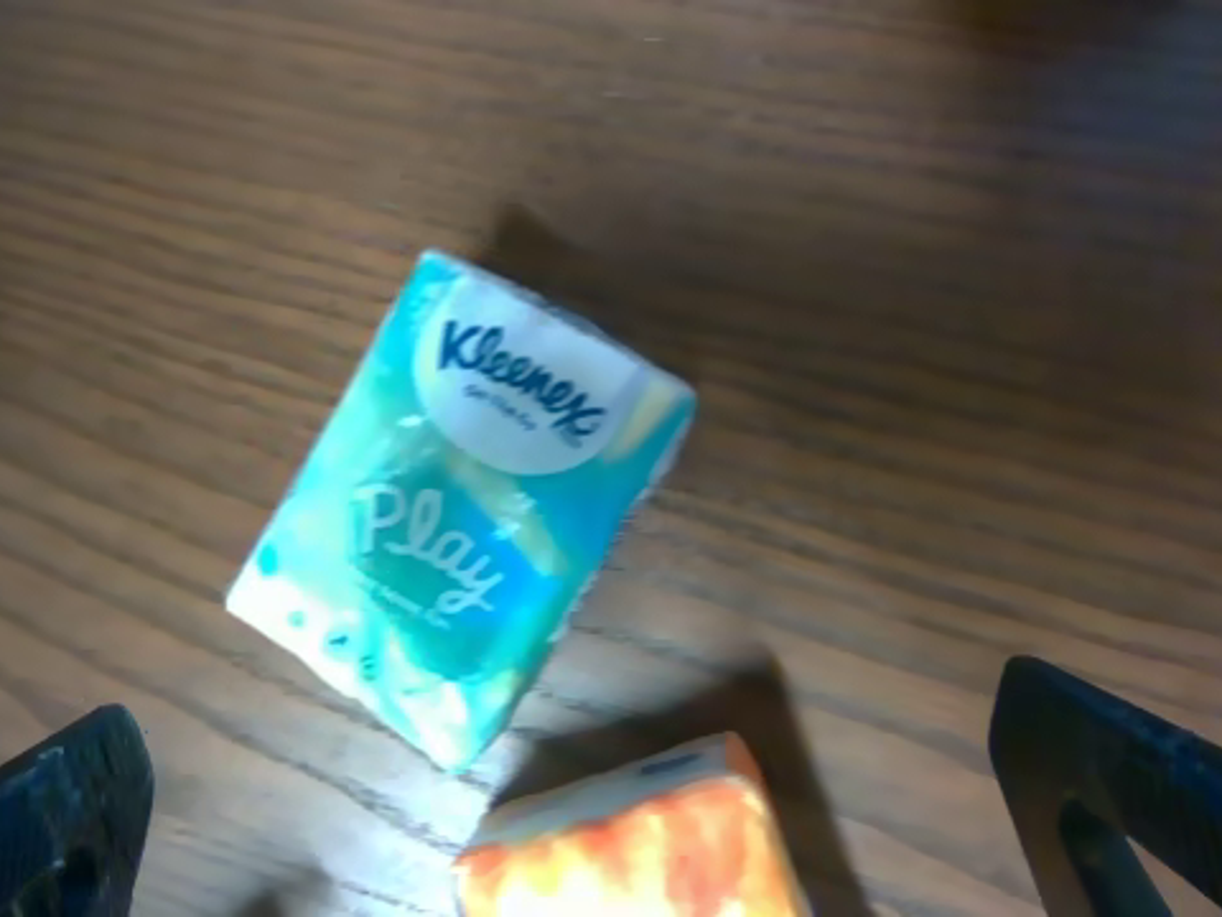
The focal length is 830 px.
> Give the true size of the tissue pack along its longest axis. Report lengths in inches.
2.9 in
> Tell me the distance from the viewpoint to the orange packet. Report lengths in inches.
5.0 in
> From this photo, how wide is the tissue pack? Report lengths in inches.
2.0 in
